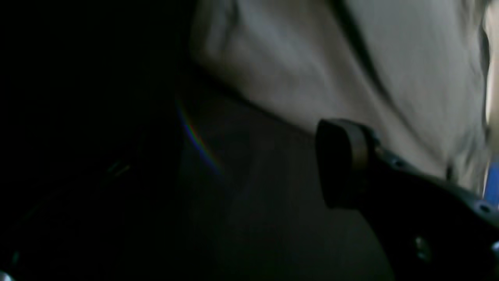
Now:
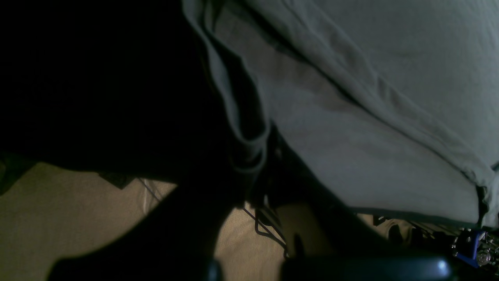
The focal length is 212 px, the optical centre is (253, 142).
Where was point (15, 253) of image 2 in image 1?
out of view
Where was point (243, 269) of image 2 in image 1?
out of view
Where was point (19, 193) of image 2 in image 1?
out of view
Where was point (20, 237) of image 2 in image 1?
out of view
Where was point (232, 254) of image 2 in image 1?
out of view
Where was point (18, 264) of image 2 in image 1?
out of view
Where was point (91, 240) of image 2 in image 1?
out of view
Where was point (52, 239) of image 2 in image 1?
out of view
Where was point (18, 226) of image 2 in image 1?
out of view
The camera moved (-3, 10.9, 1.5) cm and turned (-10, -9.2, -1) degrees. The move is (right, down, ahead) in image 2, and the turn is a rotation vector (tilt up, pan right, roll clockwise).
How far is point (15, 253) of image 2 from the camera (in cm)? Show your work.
Same point in image 1: out of view, so can't triangulate
Estimated depth ≈ 67.0 cm
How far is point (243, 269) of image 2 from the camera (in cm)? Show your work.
Same point in image 1: out of view, so can't triangulate
Estimated depth ≈ 104.3 cm
